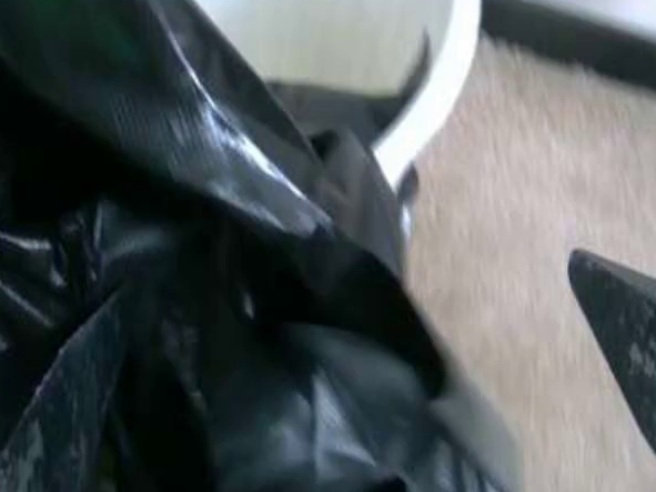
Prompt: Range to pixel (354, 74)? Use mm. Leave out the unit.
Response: 325

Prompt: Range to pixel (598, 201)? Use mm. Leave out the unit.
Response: 533

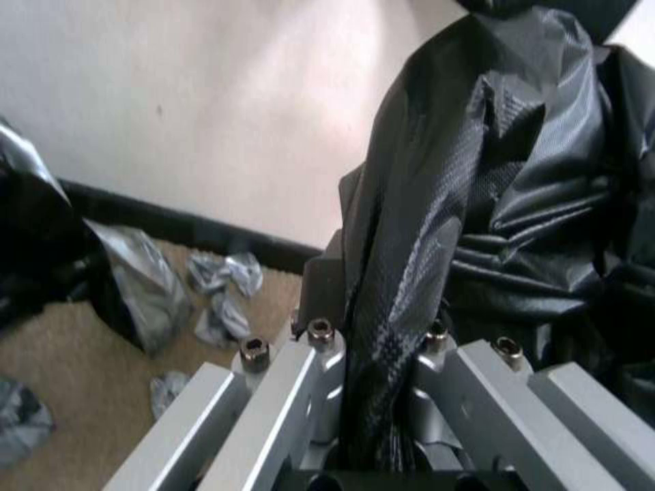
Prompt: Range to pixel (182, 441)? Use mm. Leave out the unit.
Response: 69

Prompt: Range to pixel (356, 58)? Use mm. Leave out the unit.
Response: 361

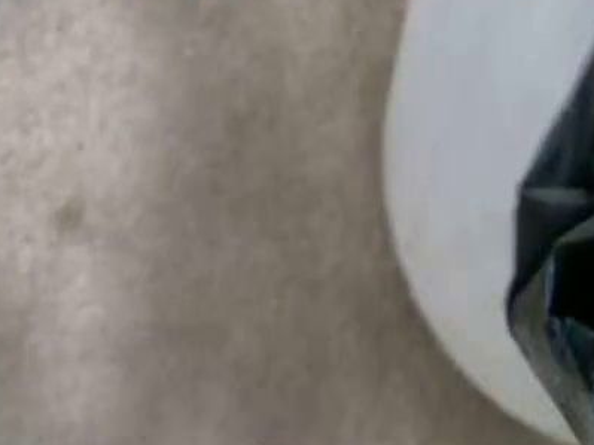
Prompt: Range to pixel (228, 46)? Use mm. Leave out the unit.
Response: 401

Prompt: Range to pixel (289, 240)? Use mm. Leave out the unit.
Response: 375

